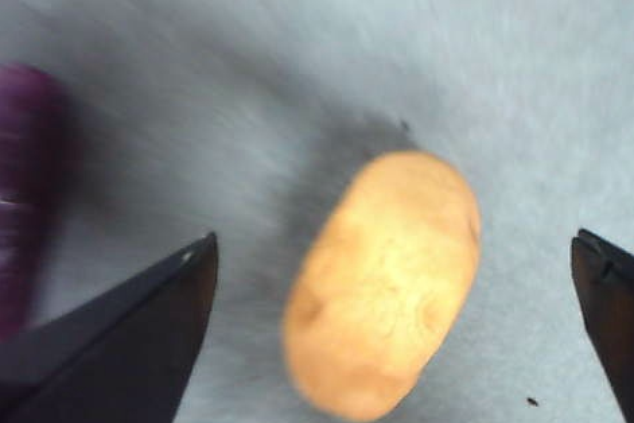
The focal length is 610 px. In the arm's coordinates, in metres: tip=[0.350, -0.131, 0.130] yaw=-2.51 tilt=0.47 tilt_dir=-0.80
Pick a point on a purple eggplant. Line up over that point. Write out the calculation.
Purple eggplant: pixel (2, 194)
Going straight down, the gripper lands at: (410, 234)
Error right in the picture ~ -0.150 m
Error up in the picture ~ 0.015 m
Picture right, in the arm's axes = (cos(yaw), sin(yaw)) = (cos(-2.51), sin(-2.51)) = (-0.807, -0.590)
Picture up, in the arm's axes = (-sin(yaw), cos(yaw)) = (0.590, -0.807)
Move = error right * picture right + error up * picture up = -0.150 * (-0.807, -0.590) + 0.015 * (0.590, -0.807) = (0.130, 0.076) m
Target = tip + move = (0.350, -0.131) + (0.130, 0.076) = (0.480, -0.055) m
Length of the move = sqrt(0.130**2 + 0.076**2) = 0.151 m
Lined up before the move (within 0.02 m)? 0.151 >= 0.02, so no
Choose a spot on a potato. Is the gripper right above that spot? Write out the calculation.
Potato: pixel (382, 282)
Going straight down, the gripper lands at: (410, 234)
Error right in the picture ~ -0.008 m
Error up in the picture ~ -0.015 m
Picture right, in the arm's axes = (cos(yaw), sin(yaw)) = (cos(-2.51), sin(-2.51)) = (-0.807, -0.590)
Picture up, in the arm's axes = (-sin(yaw), cos(yaw)) = (0.590, -0.807)
Move = error right * picture right + error up * picture up = -0.008 * (-0.807, -0.590) + (-0.015) * (0.590, -0.807) = (-0.002, 0.017) m
Target = tip + move = (0.350, -0.131) + (-0.002, 0.017) = (0.348, -0.114) m
Length of the move = sqrt((-0.002)**2 + 0.017**2) = 0.017 m
Lined up (within 0.02 m)? 0.017 < 0.02, so yes
